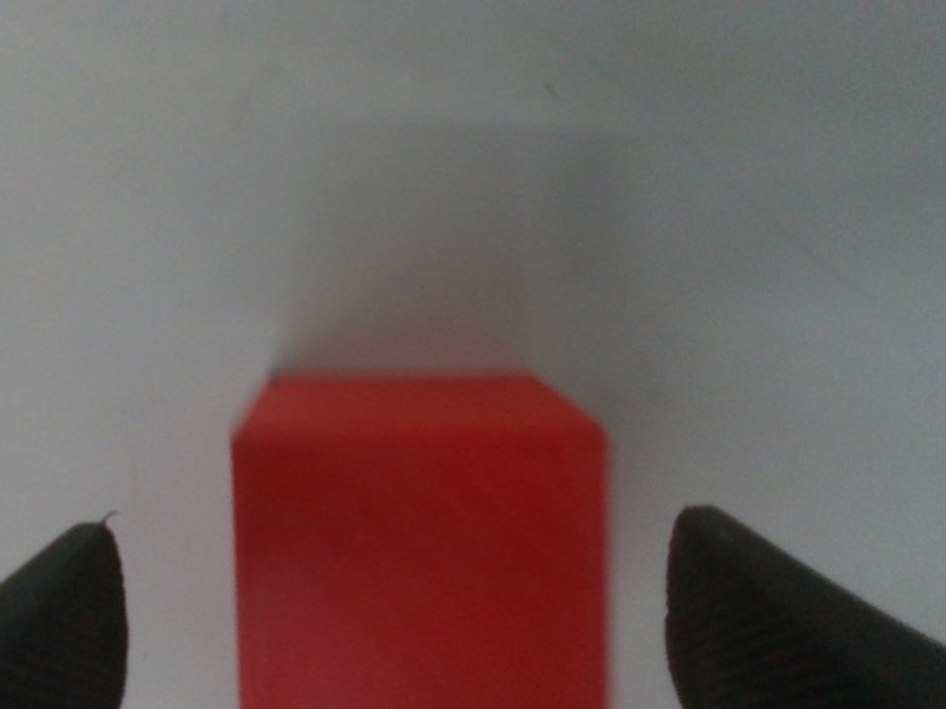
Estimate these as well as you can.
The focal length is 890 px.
the red cube @ (418, 542) side-to-side offset	Right 0.2 cm.
depth of the red cube @ (418, 542)	11.7 cm.
